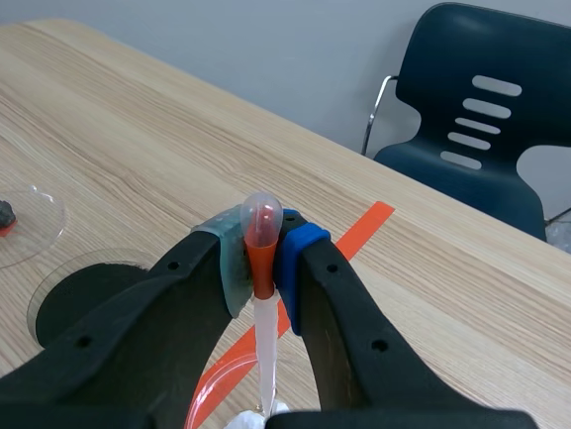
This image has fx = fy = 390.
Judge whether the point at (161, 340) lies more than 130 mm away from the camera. No
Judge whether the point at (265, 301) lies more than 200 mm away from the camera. No
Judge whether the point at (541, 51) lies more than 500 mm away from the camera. Yes
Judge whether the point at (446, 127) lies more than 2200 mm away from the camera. No
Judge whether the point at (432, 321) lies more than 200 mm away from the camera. Yes
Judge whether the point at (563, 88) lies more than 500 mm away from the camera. Yes
